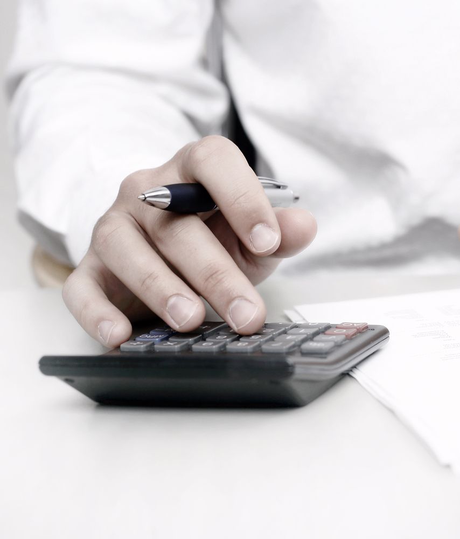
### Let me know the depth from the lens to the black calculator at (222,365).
Somewhere near 352 mm.

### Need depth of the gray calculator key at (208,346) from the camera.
The gray calculator key at (208,346) sits about 378 mm away.

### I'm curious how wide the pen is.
Close to 14 mm.

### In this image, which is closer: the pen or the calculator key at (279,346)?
Going with the calculator key.

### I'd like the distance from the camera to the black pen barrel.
About 437 mm from the camera.

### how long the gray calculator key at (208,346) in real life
About 14 mm, I think.

